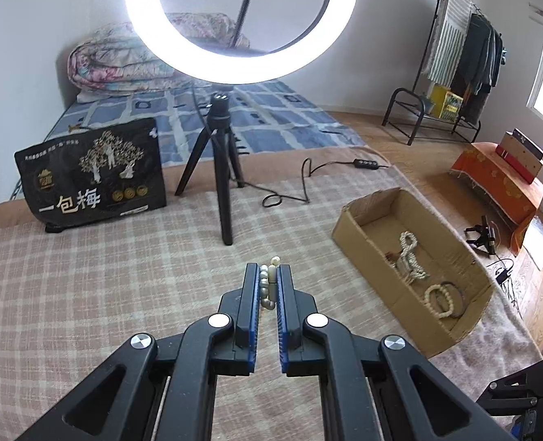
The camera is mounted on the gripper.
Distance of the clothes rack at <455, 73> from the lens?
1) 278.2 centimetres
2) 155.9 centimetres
2) 155.9 centimetres
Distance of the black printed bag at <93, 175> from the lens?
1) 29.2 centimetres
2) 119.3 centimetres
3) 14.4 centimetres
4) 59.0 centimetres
1) 29.2 centimetres
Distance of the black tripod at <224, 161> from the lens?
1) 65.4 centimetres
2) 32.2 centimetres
2) 32.2 centimetres
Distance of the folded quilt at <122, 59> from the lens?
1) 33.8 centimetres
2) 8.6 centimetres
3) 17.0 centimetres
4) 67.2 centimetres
4) 67.2 centimetres
